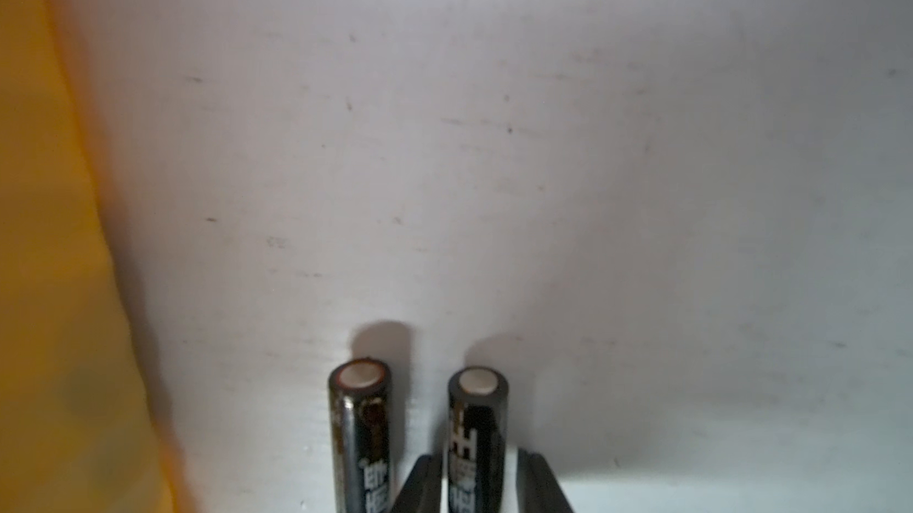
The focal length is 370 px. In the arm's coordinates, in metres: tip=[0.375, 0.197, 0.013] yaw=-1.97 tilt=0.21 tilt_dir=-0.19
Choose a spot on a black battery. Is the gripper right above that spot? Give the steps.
Black battery: pixel (475, 450)
Where the gripper would land: (475, 474)
Offset right in the picture ~ 0.000 m
Offset up in the picture ~ 0.017 m
Picture right, in the arm's axes = (cos(yaw), sin(yaw)) = (cos(-1.97), sin(-1.97)) = (-0.389, -0.921)
Picture up, in the arm's axes = (-sin(yaw), cos(yaw)) = (0.921, -0.389)
Move = offset right * picture right + offset up * picture up = 0.000 * (-0.389, -0.921) + 0.017 * (0.921, -0.389) = (0.016, -0.007) m
Goal = tip + move = (0.375, 0.197) + (0.016, -0.007) = (0.391, 0.190) m
Length of the move = sqrt(0.016**2 + (-0.007)**2) = 0.017 m
Lined up (within 0.02 m)? 0.017 < 0.02, so yes
